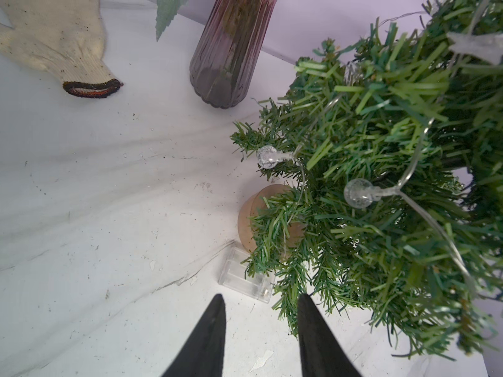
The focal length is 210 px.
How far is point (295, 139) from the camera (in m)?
0.16
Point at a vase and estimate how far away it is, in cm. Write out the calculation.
Location: (227, 52)
Edge pixels: (200, 39), (257, 57)
Size in the image = √((257 - 200)² + (57 - 39)²) = 60 px
Physical size ≈ 8.4 cm
Distance = focal length × physical size / size in the image = 210 × 8.4 / 60 = 29.4 cm
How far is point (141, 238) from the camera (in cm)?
27.2
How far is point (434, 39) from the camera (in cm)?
10.9
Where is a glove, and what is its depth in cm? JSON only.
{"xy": [55, 41], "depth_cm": 28.2}
